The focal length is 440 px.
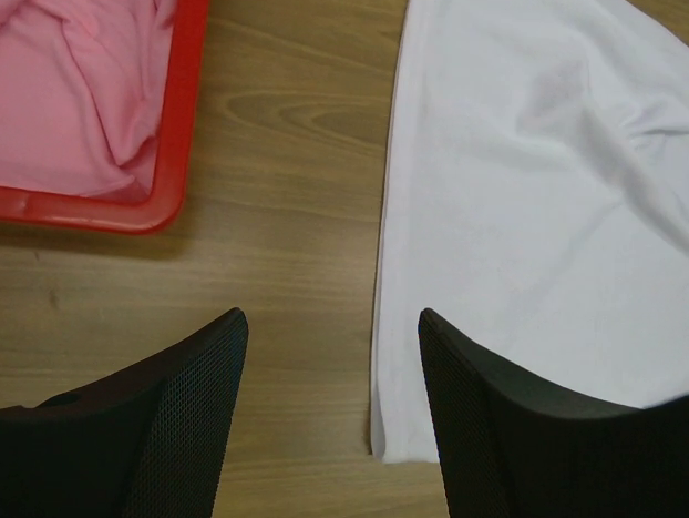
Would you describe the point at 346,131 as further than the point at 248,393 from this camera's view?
Yes

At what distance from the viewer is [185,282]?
0.873 feet

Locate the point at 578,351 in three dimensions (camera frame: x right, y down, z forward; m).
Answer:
(0.192, 0.075, 0.350)

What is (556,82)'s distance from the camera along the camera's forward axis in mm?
367

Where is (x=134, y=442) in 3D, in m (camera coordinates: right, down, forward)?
(-0.035, 0.031, 0.072)

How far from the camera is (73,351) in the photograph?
0.803 ft

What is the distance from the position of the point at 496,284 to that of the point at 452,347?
24.5 cm

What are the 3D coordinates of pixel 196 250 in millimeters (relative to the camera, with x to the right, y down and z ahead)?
(-92, -5, 270)

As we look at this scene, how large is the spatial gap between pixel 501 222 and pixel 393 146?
0.341ft

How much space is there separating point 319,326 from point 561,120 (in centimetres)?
26.9

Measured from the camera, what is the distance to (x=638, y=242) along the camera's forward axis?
0.380 meters

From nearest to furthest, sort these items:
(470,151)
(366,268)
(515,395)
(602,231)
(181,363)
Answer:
(515,395), (181,363), (366,268), (470,151), (602,231)

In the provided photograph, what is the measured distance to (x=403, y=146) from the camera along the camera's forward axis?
1.041ft

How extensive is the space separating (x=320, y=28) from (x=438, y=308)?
0.217 meters

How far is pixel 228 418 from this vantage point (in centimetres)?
12.6

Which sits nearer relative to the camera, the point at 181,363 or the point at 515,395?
the point at 515,395

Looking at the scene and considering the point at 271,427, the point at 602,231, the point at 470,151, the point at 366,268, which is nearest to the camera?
the point at 271,427

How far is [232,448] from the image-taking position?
266mm

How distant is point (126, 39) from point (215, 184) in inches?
3.78

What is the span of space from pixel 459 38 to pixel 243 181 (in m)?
0.207

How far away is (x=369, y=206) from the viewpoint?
12.05 inches

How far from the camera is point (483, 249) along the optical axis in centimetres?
33.1

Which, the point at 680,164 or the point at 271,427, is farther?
the point at 680,164
